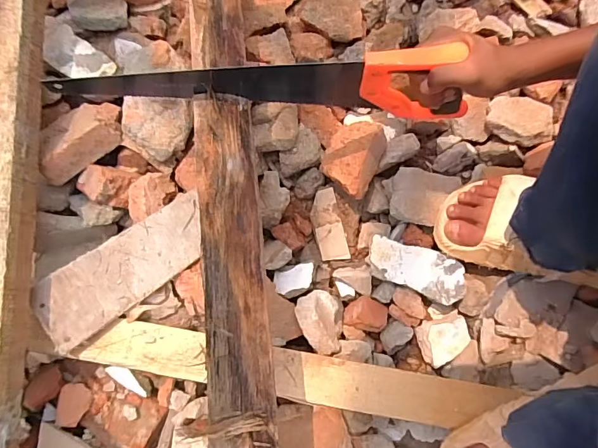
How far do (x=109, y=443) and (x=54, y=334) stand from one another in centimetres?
16.8

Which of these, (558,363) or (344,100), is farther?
(558,363)

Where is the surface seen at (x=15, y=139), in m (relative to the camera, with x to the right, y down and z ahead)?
(-0.319, -0.095, 0.486)

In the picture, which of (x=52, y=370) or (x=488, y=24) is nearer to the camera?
(x=52, y=370)

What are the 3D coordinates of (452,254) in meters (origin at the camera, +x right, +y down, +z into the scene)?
(0.203, 0.040, 0.571)

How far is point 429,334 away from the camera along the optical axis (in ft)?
1.893

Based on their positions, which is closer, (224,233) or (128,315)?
(224,233)

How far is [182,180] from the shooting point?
0.571 m

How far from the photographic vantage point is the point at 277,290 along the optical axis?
58.6 centimetres

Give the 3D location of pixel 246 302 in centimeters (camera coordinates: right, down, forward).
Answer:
(-5.1, 7.6, 42.1)

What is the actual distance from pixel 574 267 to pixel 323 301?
0.986 feet

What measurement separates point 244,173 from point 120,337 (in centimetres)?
26.3

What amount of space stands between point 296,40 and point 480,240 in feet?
1.242

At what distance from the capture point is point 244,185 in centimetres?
45.9

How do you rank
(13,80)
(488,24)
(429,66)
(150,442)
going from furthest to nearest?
(488,24)
(150,442)
(13,80)
(429,66)

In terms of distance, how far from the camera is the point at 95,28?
631 millimetres

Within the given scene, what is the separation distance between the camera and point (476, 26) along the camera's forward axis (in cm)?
62.7

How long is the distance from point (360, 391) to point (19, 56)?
0.563 meters

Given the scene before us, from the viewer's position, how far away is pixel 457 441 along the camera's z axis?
50.3 cm

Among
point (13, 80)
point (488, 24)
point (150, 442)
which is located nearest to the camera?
point (13, 80)

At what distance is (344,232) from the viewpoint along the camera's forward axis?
614 mm

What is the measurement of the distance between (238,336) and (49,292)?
264 millimetres

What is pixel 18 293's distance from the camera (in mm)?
470
